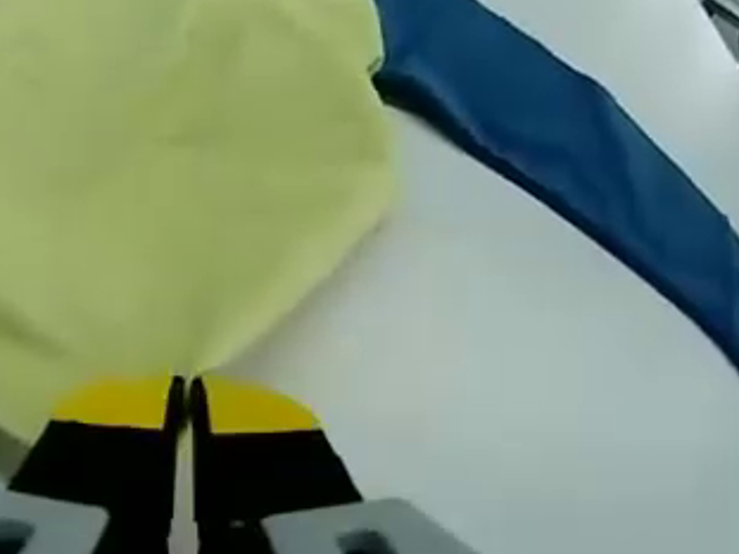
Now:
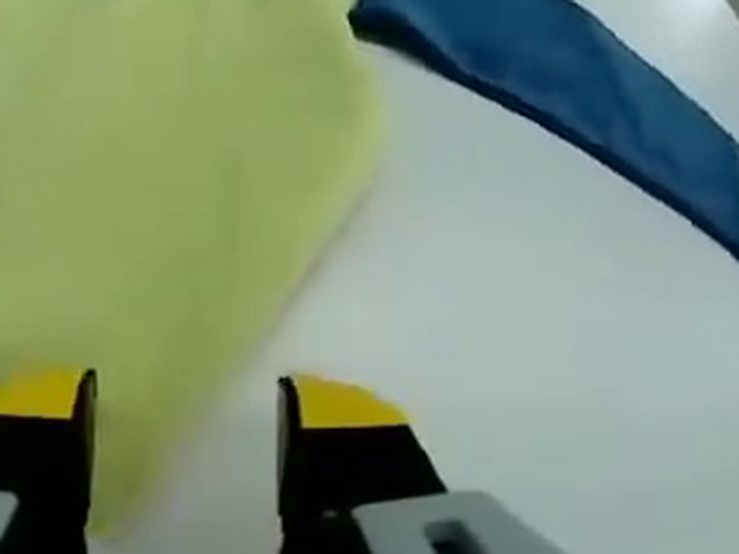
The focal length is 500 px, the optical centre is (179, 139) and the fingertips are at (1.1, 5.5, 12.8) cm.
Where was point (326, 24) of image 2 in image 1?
[354, 79]
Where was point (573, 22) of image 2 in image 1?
[587, 99]
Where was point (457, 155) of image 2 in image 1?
[459, 225]
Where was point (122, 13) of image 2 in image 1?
[167, 54]
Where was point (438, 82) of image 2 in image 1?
[450, 150]
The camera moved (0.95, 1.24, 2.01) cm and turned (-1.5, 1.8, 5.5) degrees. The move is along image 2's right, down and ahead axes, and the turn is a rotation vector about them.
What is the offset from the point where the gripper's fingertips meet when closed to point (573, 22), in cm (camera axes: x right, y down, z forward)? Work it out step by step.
In image 1: (587, 99)
Lens distortion: too large to triangulate
Estimated depth ≈ 22.1 cm
Right of the camera ≈ 23.2 cm
Down from the camera ≈ -6.9 cm
From the fingertips = (right, down, depth) − fingertips = (23.2, -6.9, 22.1) − (1.1, 5.5, 12.8) = (22.1, -12.4, 9.3) cm
Is that point where the fingertips would close? no
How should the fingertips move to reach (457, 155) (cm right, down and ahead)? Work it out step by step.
In image 1: (459, 225)
Lens distortion: too large to triangulate
Estimated depth ≈ 17.7 cm
Right of the camera ≈ 11.1 cm
Down from the camera ≈ 0.6 cm
From the fingertips = (right, down, depth) − fingertips = (11.1, 0.6, 17.7) − (1.1, 5.5, 12.8) = (10.0, -4.9, 4.9) cm
Is that point where the fingertips would close? no
